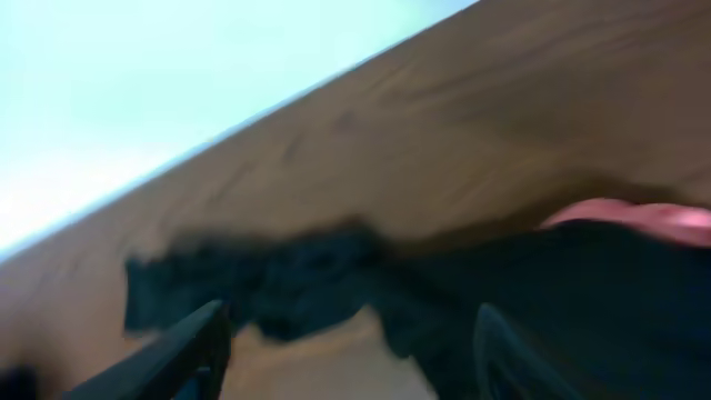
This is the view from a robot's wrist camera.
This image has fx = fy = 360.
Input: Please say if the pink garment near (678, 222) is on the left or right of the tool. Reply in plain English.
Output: To line up with the pink garment near (678, 222), the gripper must shift right.
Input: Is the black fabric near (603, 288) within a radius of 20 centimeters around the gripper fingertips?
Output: Nope.
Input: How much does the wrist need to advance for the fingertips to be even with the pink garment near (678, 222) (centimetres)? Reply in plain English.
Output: Along the tool axis, the pink garment near (678, 222) sits beyond the tool tip by 19.2 centimeters.
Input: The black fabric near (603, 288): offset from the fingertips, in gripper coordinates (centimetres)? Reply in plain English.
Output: In the gripper's own frame, the offset from the fingertips to the black fabric near (603, 288) is 20.8 centimeters right, 12.0 centimeters down and 16.9 centimeters forward.
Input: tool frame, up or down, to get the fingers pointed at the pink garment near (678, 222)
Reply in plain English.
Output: In the tool frame, the vertical direction toward the pink garment near (678, 222) is down.
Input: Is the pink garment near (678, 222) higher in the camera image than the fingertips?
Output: Yep.
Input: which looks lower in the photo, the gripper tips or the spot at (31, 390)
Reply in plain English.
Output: The spot at (31, 390) is lower in the photo.
